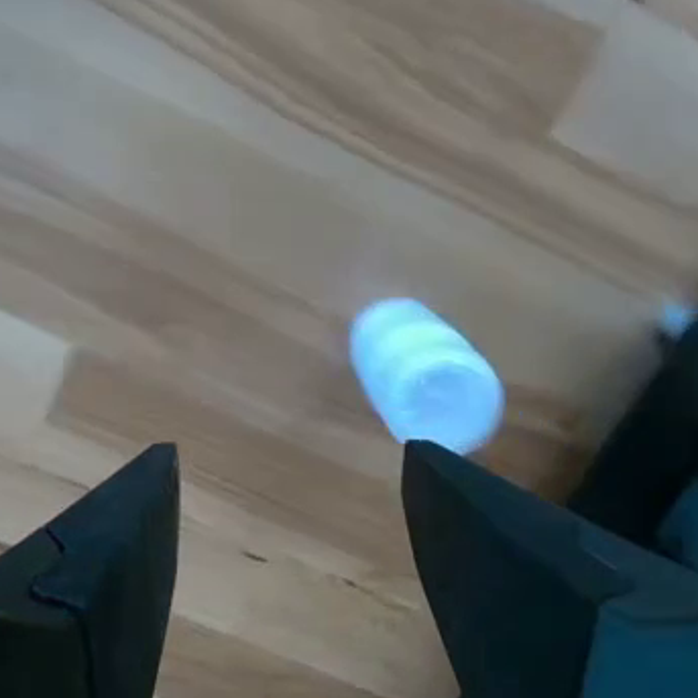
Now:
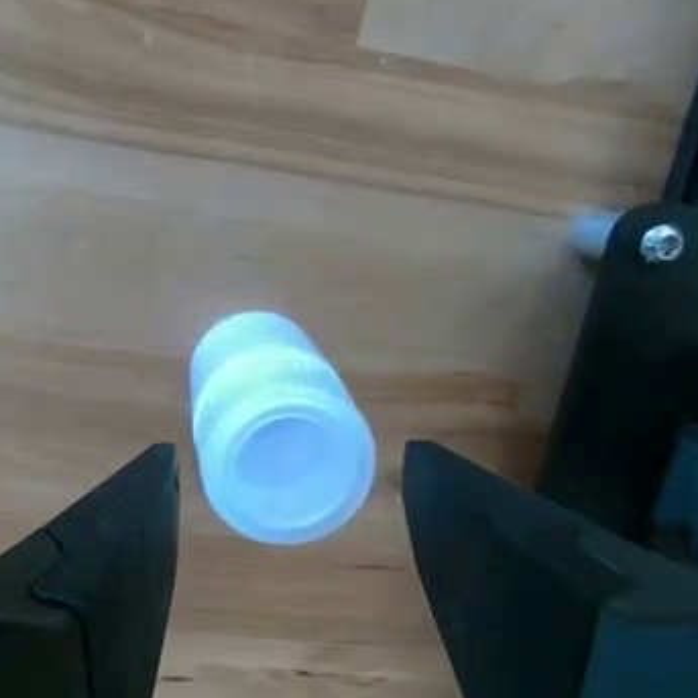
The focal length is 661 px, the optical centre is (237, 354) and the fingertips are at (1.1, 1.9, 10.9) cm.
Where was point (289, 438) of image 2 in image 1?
[449, 385]
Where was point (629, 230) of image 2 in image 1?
out of view
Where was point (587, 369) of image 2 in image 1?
[640, 414]
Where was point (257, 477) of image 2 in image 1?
[423, 404]
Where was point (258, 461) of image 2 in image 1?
[425, 395]
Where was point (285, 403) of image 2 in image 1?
[451, 361]
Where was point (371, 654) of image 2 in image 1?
[404, 583]
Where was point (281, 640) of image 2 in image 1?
[344, 552]
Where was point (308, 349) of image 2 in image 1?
[449, 336]
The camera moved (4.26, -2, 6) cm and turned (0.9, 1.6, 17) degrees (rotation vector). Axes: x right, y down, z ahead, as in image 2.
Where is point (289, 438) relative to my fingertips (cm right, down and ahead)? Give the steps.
Same point in image 1: (449, 385)
Lens distortion: small
With the camera's turn undone = (449, 385) rotated by (-0.9, -1.6, -17) degrees = (430, 335)
Disparity in x = 430 - 289 = 141 px
Pixels from centre = 430 - 237 = 193 px
Depth = (focal length * move right - pixels from centre * move ahead) / disparity = (661 * 4.26 - 193 * 6) / 141 = (2815.86 - 1158) / 141 = 1657.86 / 141 = 11.8 cm
Right of the camera = (x - centre x) * depth / focal length = (289 - 237) * 11.8 / 661 = 0.9 cm
Down from the camera = (y - centre y) * depth / focal length = (438 - 354) * 11.8 / 661 = 1.5 cm
From the fingertips = (right, down, depth) - fingertips = (0.9, 1.5, 11.8) - (1.1, 1.9, 10.9) = (-0.2, -0.4, 0.9) cm
Between the fingers? maybe
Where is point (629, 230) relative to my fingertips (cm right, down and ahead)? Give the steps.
Same point in image 1: out of view, so can't triangulate
Depth by eye: about 15.6 cm
Right of the camera: about 9.4 cm
Down from the camera: about -3.0 cm
From the fingertips = (right, down, depth) - fingertips = (9.4, -3.0, 15.6) - (1.1, 1.9, 10.9) = (8.3, -4.9, 4.7) cm
Between the fingers? no
